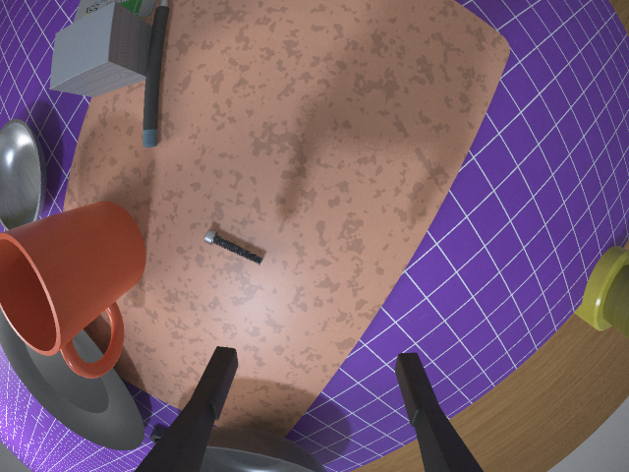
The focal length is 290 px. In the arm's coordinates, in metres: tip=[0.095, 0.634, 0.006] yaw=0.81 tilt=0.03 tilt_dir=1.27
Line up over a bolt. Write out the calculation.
Bolt: at (230, 246)
Where the gripper would land: (315, 284)
Offset right in the picture ≈ -0.052 m
Offset up in the picture ≈ 0.025 m
Picture right, in the arm's axes = (cos(yaw), sin(yaw)) = (cos(0.81), sin(0.81)) = (0.689, 0.724)
Picture up, in the arm's axes = (-sin(yaw), cos(yaw)) = (-0.724, 0.689)
Move = offset right * picture right + offset up * picture up = -0.052 * (0.689, 0.724) + 0.025 * (-0.724, 0.689) = (-0.054, -0.020) m
New position = tip + move = (0.095, 0.634) + (-0.054, -0.020) = (0.041, 0.614) m
Length of the move = sqrt((-0.054)^2 + (-0.020)^2) = 0.058 m
Lined up to begin with (within 0.02 m)? 0.058 >= 0.02, so no
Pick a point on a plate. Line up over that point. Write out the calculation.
Plate: at (72, 393)
Where the gripper would land: (315, 284)
Offset right in the picture ≈ -0.288 m
Offset up in the picture ≈ -0.168 m
Picture right, in the arm's axes = (cos(yaw), sin(yaw)) = (cos(0.81), sin(0.81)) = (0.689, 0.724)
Picture up, in the arm's axes = (-sin(yaw), cos(yaw)) = (-0.724, 0.689)
Move = offset right * picture right + offset up * picture up = -0.288 * (0.689, 0.724) + (-0.168) * (-0.724, 0.689) = (-0.077, -0.324) m
New position = tip + move = (0.095, 0.634) + (-0.077, -0.324) = (0.018, 0.310) m
Length of the move = sqrt((-0.077)^2 + (-0.324)^2) = 0.333 m
Lined up to begin with (within 0.02 m)? 0.333 >= 0.02, so no
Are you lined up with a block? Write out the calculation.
Block: at (100, 52)
Where the gripper would land: (315, 284)
Offset right in the picture ≈ -0.116 m
Offset up in the picture ≈ 0.141 m
Picture right, in the arm's axes = (cos(yaw), sin(yaw)) = (cos(0.81), sin(0.81)) = (0.689, 0.724)
Picture up, in the arm's axes = (-sin(yaw), cos(yaw)) = (-0.724, 0.689)
Move = offset right * picture right + offset up * picture up = -0.116 * (0.689, 0.724) + 0.141 * (-0.724, 0.689) = (-0.182, 0.013) m
New position = tip + move = (0.095, 0.634) + (-0.182, 0.013) = (-0.087, 0.647) m
Length of the move = sqrt((-0.182)^2 + 0.013^2) = 0.182 m
Lined up (within 0.02 m)? 0.182 >= 0.02, so no
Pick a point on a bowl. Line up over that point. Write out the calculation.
Bowl: at (257, 446)
Where the gripper would land: (315, 284)
Offset right in the picture ≈ -0.040 m
Offset up in the picture ≈ -0.116 m
Picture right, in the arm's axes = (cos(yaw), sin(yaw)) = (cos(0.81), sin(0.81)) = (0.689, 0.724)
Picture up, in the arm's axes = (-sin(yaw), cos(yaw)) = (-0.724, 0.689)
Move = offset right * picture right + offset up * picture up = -0.040 * (0.689, 0.724) + (-0.116) * (-0.724, 0.689) = (0.056, -0.109) m
New position = tip + move = (0.095, 0.634) + (0.056, -0.109) = (0.151, 0.525) m
Length of the move = sqrt(0.056^2 + (-0.109)^2) = 0.123 m
Lined up to begin with (within 0.02 m)? 0.123 >= 0.02, so no
